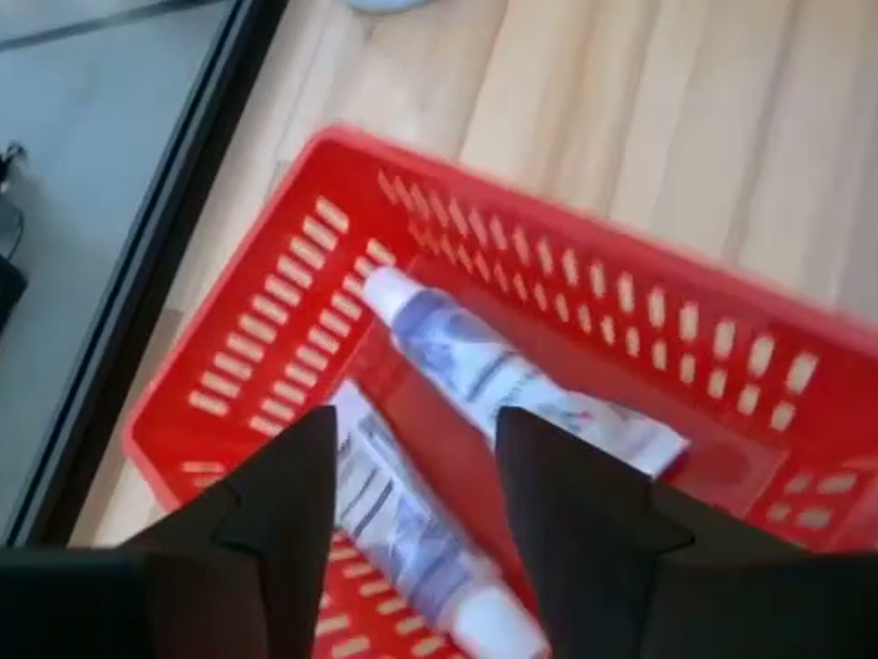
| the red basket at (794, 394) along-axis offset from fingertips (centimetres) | 0.7 |
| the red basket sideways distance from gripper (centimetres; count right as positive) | +7.3 |
